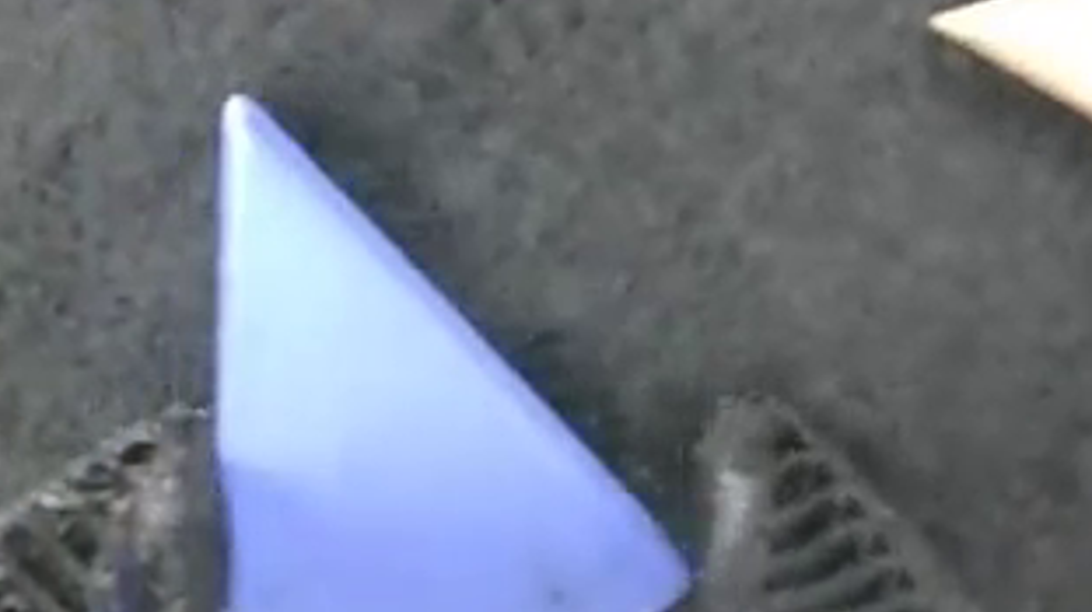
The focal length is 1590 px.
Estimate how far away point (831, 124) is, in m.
0.116
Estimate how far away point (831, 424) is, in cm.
12.1
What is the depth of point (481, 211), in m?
0.119
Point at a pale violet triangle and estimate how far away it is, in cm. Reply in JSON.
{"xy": [383, 550], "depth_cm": 11.8}
